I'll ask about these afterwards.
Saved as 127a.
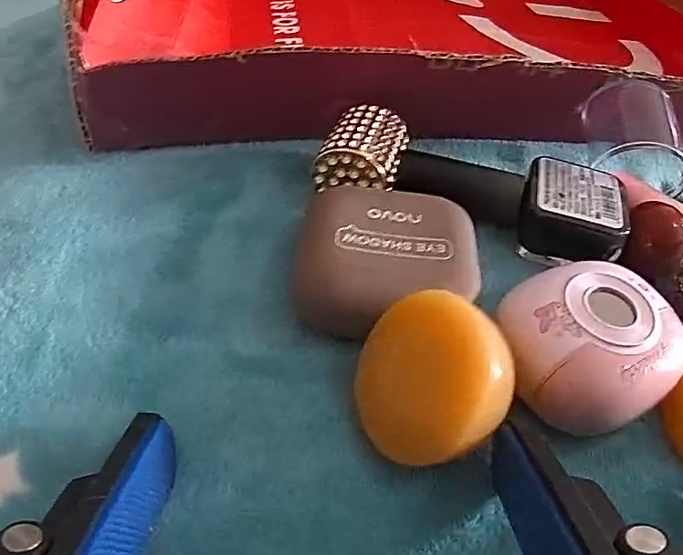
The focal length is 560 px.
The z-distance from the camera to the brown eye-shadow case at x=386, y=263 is 14.1 centimetres.
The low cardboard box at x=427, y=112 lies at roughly 19.9 centimetres from the camera.
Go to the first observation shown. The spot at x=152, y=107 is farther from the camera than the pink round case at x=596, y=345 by 6.2 centimetres.
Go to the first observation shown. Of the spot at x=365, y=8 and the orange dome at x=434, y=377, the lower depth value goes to the orange dome at x=434, y=377.
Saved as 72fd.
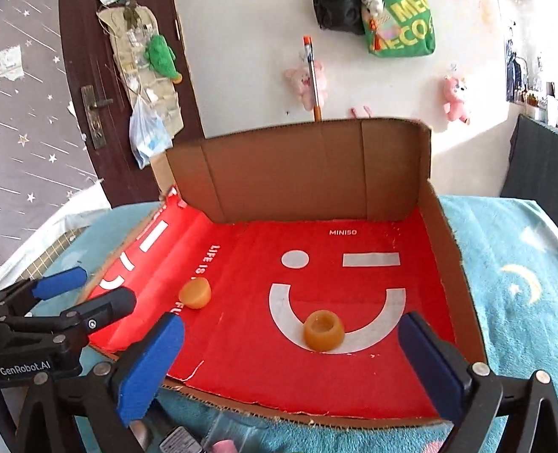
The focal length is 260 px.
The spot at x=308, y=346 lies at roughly 20.6 centimetres from the camera.
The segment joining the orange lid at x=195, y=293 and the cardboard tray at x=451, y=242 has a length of 24.9 centimetres.
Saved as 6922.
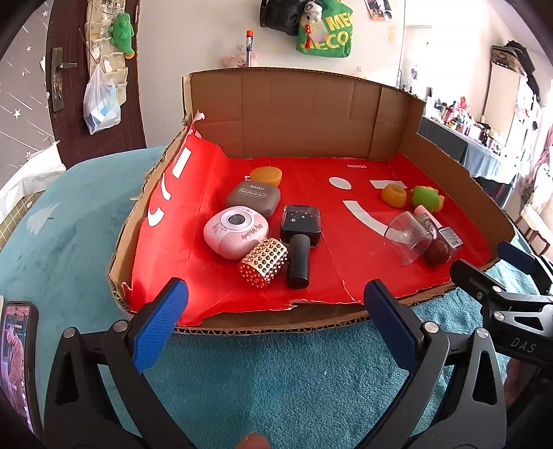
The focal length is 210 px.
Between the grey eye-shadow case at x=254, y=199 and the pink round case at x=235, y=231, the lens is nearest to the pink round case.
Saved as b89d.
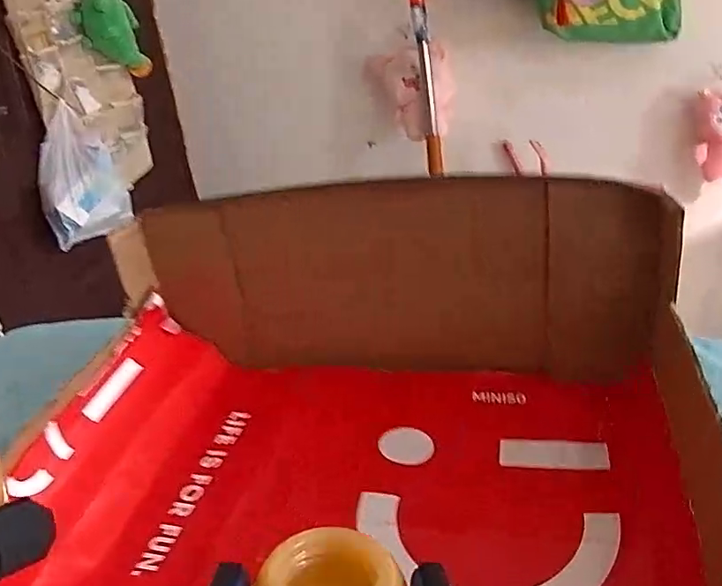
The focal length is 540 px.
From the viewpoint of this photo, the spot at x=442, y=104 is 121.9 centimetres away.
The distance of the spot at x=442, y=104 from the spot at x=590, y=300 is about 100.5 centimetres.
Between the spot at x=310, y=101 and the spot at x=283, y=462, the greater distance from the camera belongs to the spot at x=310, y=101.
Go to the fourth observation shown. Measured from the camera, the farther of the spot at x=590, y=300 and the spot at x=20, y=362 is the spot at x=20, y=362.
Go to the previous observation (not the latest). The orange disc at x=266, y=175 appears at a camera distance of 24.2 centimetres.
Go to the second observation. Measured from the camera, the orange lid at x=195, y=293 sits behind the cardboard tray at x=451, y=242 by 8.9 centimetres.
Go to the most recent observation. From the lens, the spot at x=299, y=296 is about 37.8 centimetres away.
